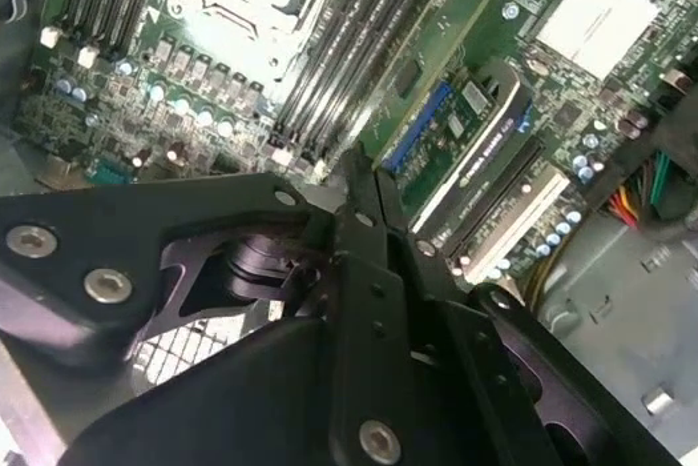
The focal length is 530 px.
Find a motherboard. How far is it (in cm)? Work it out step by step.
Position in the image: (492, 41)
Edges: (25, 91), (669, 91)
Size in the image = 669 - 25 = 644 px
Physical size ≈ 35.3 cm
Distance = focal length · physical size / size in the image = 530 · 35.3 / 644 = 29.1 cm
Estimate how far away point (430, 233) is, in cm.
25.0
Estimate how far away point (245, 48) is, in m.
0.280
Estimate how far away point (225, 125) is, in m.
0.296
